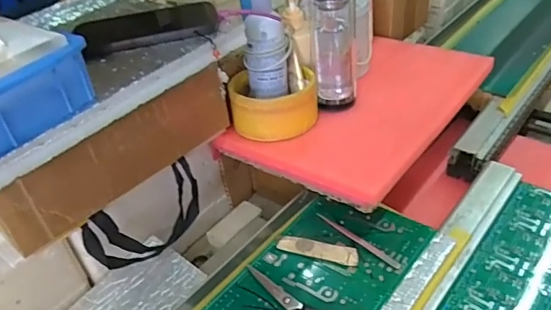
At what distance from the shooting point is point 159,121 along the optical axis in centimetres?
56.1

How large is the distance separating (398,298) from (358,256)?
66mm

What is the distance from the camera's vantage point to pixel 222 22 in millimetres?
564

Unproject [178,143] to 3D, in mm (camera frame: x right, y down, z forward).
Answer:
(-120, -15, 598)

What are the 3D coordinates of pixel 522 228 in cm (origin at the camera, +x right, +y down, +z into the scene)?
(30.0, 8.9, 58.7)

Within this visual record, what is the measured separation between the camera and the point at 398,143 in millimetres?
627

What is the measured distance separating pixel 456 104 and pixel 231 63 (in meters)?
0.33

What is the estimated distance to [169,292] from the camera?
61.5 centimetres

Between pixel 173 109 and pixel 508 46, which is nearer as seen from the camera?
pixel 173 109

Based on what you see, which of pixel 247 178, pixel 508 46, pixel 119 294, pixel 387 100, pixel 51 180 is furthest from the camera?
pixel 508 46

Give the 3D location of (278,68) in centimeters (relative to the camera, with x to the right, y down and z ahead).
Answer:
(0.3, -11.8, 66.1)

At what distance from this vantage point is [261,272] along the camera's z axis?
0.56 m

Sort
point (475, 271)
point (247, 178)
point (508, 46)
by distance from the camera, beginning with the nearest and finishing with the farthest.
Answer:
1. point (475, 271)
2. point (247, 178)
3. point (508, 46)

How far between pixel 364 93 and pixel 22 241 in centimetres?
49.6

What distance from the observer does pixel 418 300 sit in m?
0.51

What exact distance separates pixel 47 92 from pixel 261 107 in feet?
0.89

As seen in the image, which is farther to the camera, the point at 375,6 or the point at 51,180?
the point at 375,6

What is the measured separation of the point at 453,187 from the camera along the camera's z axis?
70.7cm

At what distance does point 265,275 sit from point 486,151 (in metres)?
0.38

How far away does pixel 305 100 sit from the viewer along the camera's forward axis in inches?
24.89

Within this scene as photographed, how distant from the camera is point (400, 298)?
0.51 m

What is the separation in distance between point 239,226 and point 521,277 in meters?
0.36
